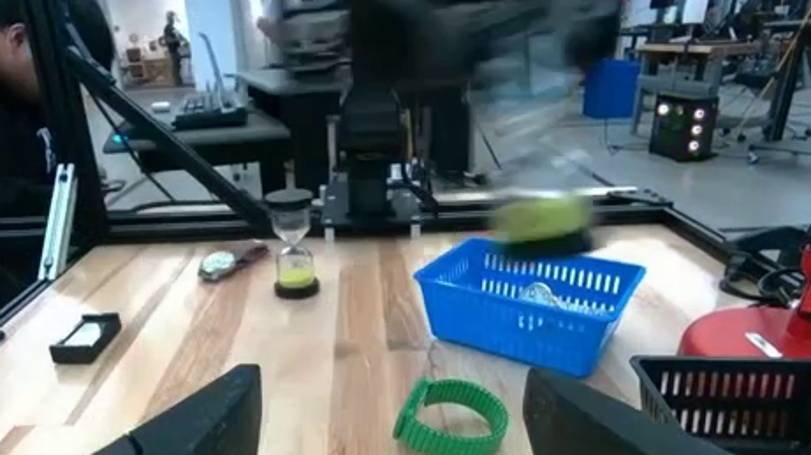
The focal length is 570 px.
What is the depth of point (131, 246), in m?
0.732
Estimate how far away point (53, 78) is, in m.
0.653
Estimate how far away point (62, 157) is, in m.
0.692
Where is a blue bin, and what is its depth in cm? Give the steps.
Pixel: (525, 336)
Endpoints: (420, 287), (616, 322)
Apparent span = sqrt((616 - 420)**2 + (322 - 287)**2) = 199 px
Actual span ~ 14.5 cm
Distance from the camera = focal length * actual span / apparent span = 570 * 14.5 / 199 = 41.5 cm
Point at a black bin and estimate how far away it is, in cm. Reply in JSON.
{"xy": [783, 411], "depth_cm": 33.5}
